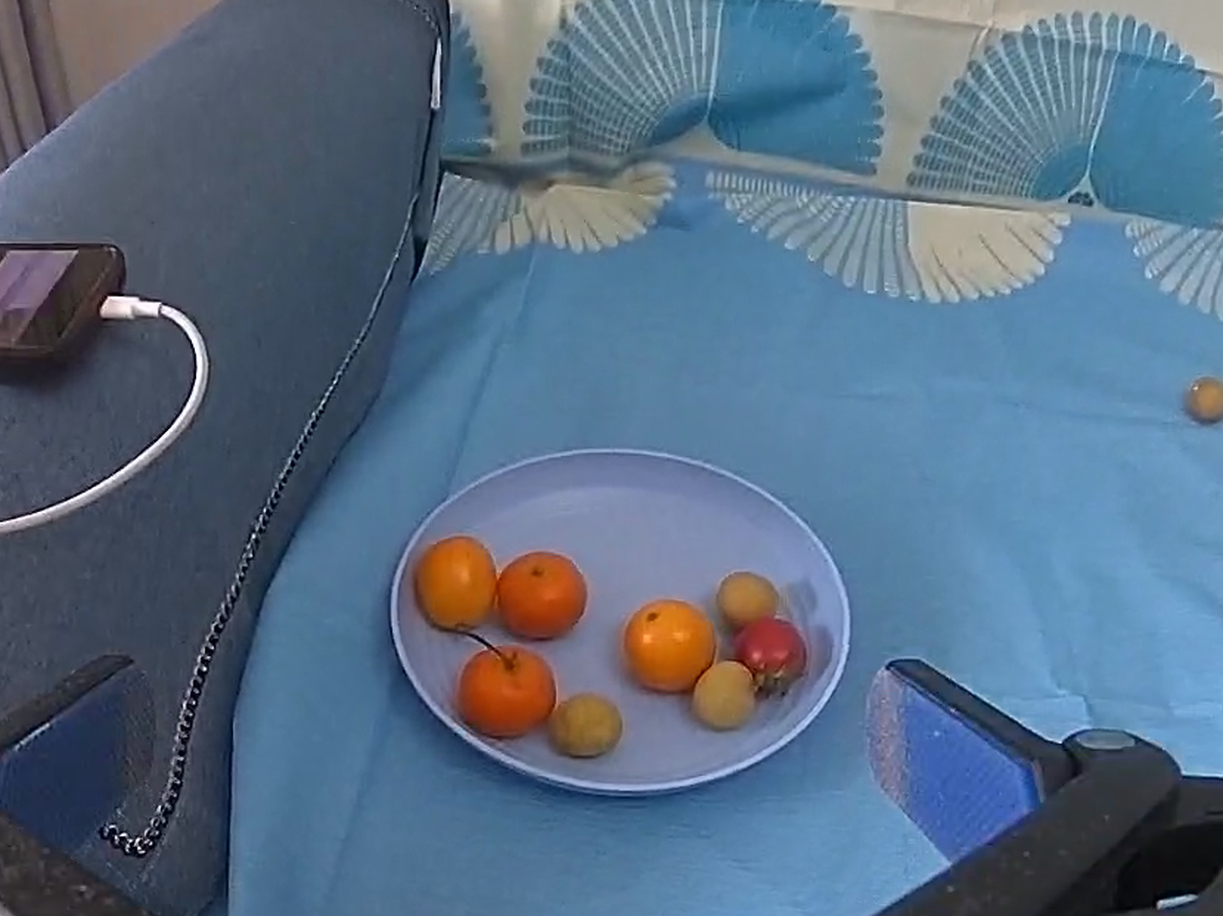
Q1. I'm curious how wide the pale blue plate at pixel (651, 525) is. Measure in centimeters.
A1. 19.8 cm.

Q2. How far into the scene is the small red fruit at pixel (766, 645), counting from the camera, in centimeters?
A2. 44.7 cm.

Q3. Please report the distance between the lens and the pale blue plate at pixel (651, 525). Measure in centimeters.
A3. 52.4 cm.

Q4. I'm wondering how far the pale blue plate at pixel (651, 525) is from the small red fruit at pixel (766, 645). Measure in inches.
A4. 3.8 in.

